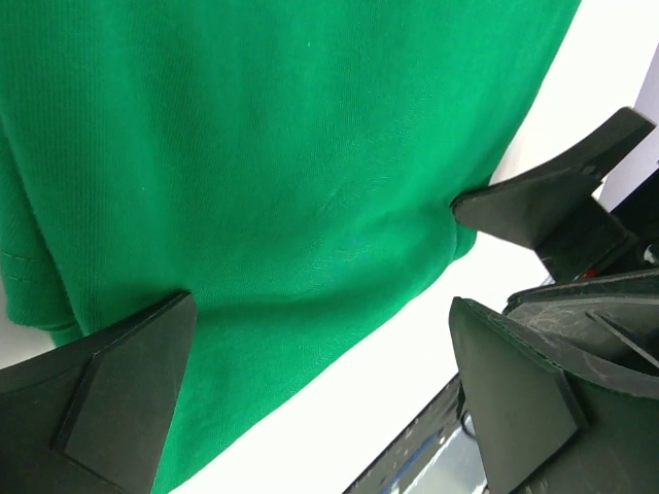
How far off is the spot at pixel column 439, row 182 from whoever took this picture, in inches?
9.4in
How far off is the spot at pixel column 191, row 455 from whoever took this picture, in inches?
6.5in
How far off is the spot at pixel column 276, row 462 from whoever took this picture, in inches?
9.8in
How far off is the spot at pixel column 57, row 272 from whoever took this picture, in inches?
4.3in
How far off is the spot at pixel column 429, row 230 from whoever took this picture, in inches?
10.0in
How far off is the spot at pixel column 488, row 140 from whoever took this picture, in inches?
10.0in
